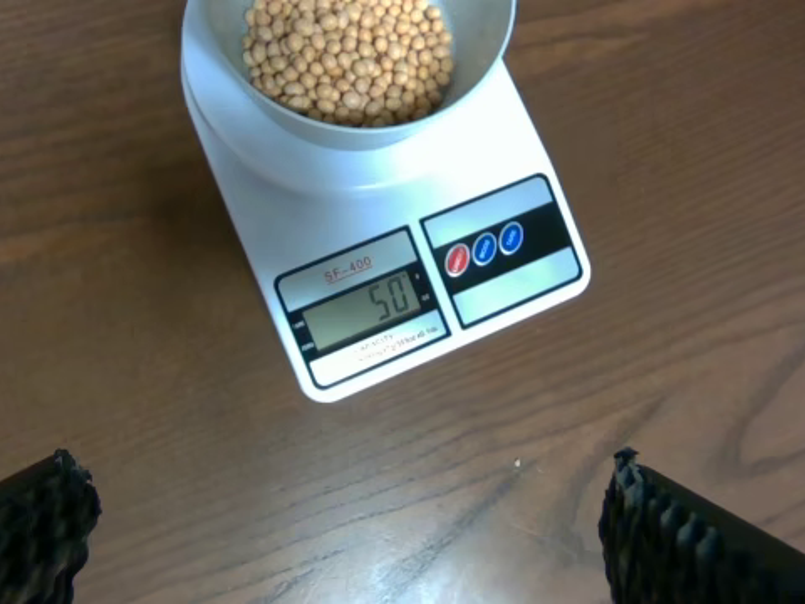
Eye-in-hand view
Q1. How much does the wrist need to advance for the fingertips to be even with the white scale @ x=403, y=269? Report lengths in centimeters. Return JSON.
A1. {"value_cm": 16.3}

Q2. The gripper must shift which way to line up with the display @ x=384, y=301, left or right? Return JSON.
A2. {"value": "right"}

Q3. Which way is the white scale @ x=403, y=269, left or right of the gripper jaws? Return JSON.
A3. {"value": "right"}

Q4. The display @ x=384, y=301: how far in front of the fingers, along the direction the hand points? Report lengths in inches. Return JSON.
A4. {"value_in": 6.1}

